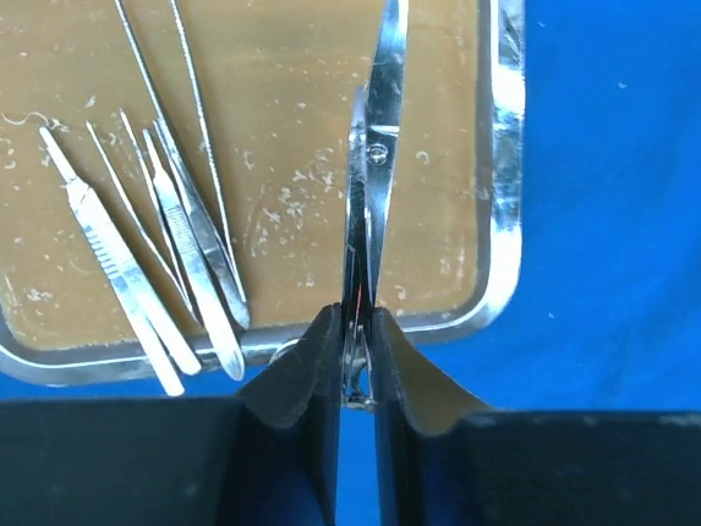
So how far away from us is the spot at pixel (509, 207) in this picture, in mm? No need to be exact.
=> 215mm
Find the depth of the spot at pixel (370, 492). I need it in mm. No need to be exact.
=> 285mm
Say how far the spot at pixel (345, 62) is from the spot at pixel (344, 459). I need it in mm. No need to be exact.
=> 210mm
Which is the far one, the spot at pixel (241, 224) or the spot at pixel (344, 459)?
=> the spot at pixel (344, 459)
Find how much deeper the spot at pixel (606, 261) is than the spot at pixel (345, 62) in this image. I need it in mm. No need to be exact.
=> 40mm
